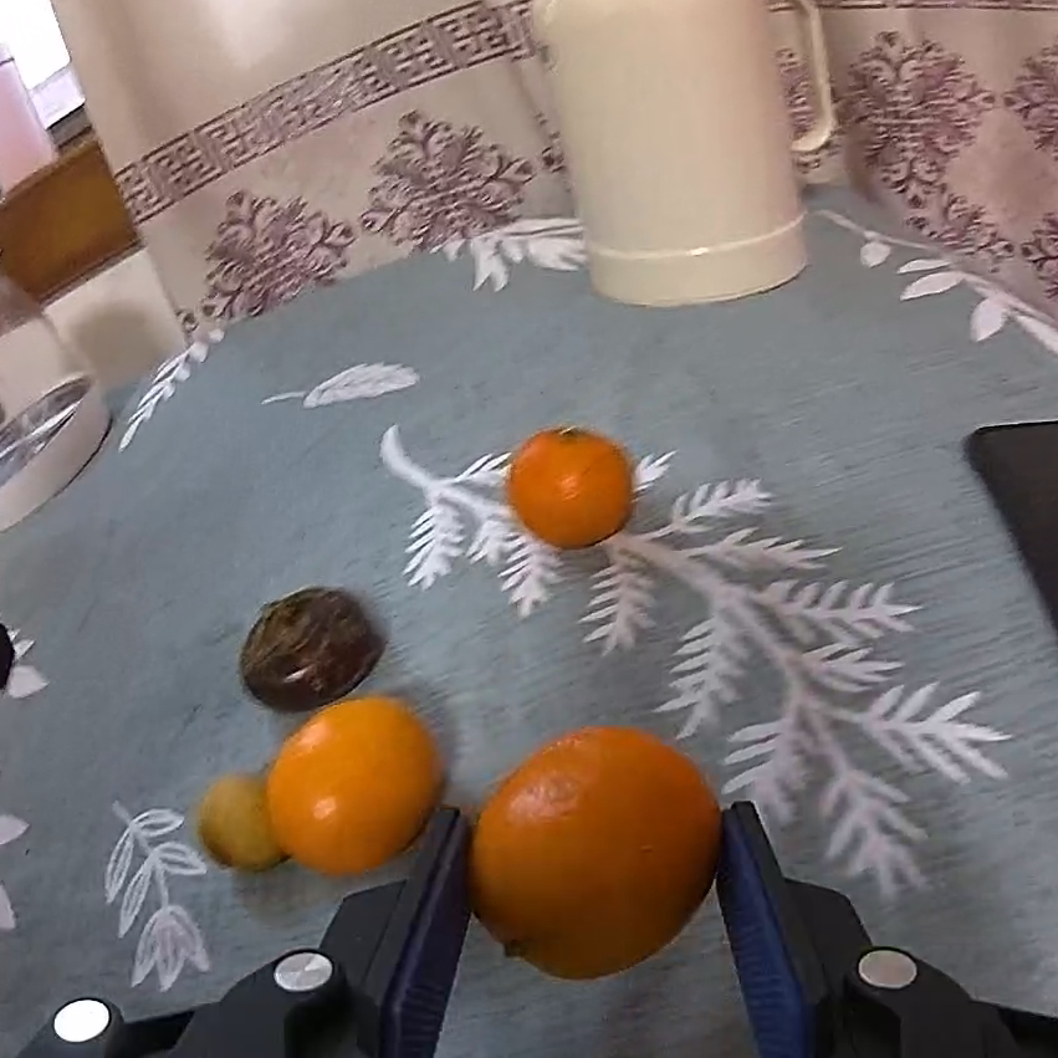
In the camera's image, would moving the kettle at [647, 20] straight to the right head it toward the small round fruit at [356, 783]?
no
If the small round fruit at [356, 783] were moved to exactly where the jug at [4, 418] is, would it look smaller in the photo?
yes
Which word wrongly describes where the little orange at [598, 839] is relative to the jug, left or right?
left
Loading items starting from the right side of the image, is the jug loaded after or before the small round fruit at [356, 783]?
after
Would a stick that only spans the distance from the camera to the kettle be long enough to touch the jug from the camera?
no
